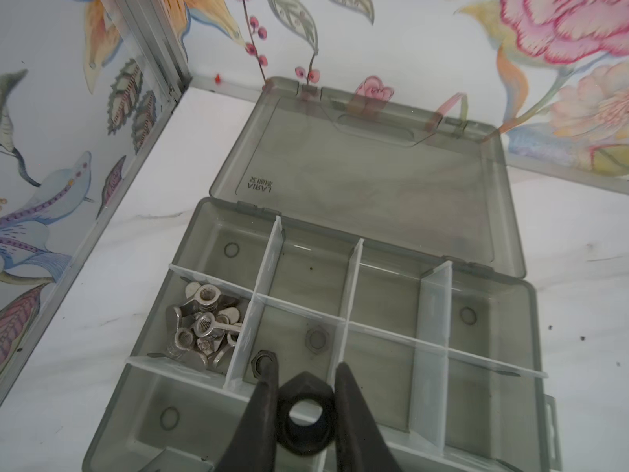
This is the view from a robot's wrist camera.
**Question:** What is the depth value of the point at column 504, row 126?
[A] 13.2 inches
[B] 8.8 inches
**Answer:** A

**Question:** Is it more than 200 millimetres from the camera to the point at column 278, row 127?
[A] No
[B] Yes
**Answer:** B

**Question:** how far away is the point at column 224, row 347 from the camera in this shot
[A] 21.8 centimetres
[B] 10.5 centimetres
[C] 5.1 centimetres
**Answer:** A

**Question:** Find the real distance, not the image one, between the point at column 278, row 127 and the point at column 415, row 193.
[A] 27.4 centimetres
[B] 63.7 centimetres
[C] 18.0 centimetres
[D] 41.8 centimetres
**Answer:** C

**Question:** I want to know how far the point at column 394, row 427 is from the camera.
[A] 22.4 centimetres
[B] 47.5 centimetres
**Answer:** A

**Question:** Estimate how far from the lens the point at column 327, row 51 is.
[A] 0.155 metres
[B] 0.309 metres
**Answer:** B

